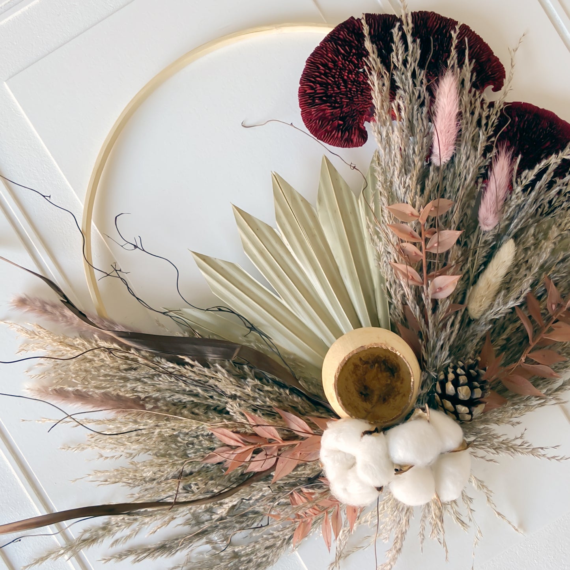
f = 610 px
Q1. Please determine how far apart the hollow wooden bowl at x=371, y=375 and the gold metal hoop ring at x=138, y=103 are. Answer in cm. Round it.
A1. About 31 centimetres

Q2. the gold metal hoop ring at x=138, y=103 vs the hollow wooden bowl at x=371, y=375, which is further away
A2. The gold metal hoop ring

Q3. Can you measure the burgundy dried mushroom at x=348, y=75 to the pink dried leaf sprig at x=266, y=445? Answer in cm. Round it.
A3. About 31 centimetres

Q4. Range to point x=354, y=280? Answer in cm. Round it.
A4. About 51 centimetres

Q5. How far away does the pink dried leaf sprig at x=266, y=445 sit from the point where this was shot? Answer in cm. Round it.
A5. About 47 centimetres

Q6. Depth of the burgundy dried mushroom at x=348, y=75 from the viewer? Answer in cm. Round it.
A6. About 51 centimetres

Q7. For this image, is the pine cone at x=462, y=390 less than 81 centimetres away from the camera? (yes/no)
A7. Yes

